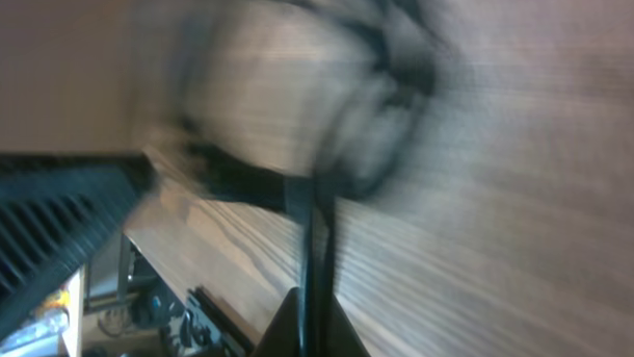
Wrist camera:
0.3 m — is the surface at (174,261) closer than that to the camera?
No
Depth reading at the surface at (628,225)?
0.181 m
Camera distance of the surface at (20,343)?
1.796 m
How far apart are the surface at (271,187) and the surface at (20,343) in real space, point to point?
2.283 m
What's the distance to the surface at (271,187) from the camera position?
0.394 m
